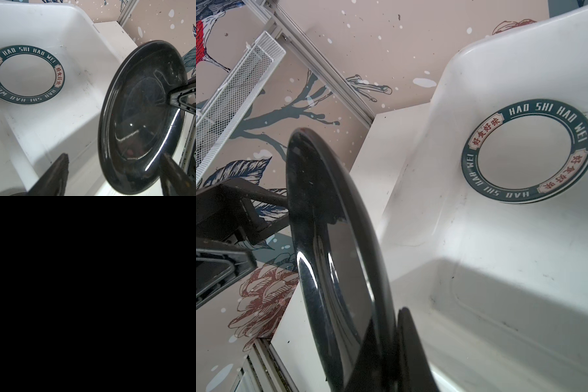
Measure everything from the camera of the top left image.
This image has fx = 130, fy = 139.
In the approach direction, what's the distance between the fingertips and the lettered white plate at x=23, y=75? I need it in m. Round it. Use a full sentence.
Only counting the approach direction, the lettered white plate at x=23, y=75 is forward of the fingertip plane by 0.27 m.

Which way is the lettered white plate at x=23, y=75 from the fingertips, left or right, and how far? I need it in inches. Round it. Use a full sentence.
The sideways correction needed to align the end effector with the lettered white plate at x=23, y=75 is 9 in to the left.

